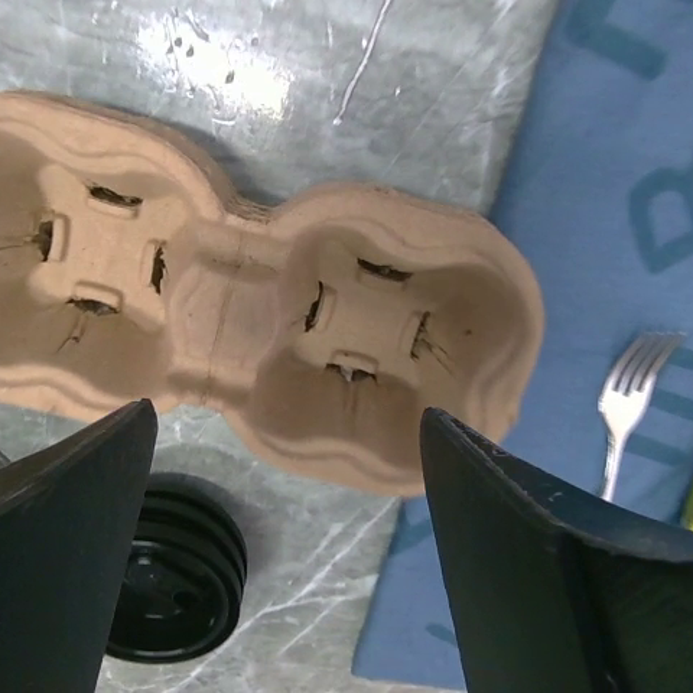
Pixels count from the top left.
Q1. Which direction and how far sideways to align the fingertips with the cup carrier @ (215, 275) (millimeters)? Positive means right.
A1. -25

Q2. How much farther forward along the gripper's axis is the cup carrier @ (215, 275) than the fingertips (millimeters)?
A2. 56

